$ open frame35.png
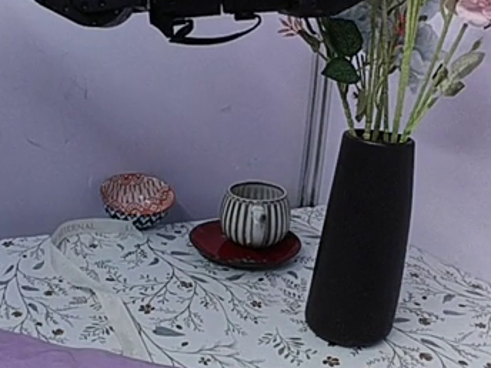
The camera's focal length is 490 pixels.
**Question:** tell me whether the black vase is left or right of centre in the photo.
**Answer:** right

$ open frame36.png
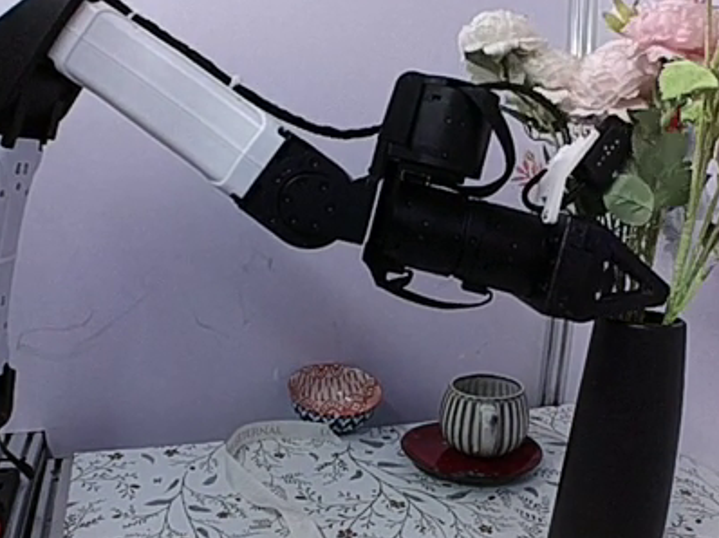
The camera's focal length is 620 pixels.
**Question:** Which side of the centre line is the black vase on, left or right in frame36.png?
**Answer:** right

